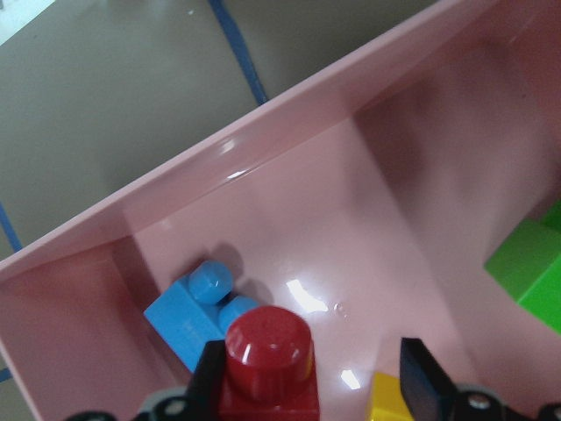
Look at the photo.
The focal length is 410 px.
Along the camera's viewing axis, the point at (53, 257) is 10 in out.
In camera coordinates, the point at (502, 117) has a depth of 9 in.
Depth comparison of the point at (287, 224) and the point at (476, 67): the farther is the point at (287, 224).
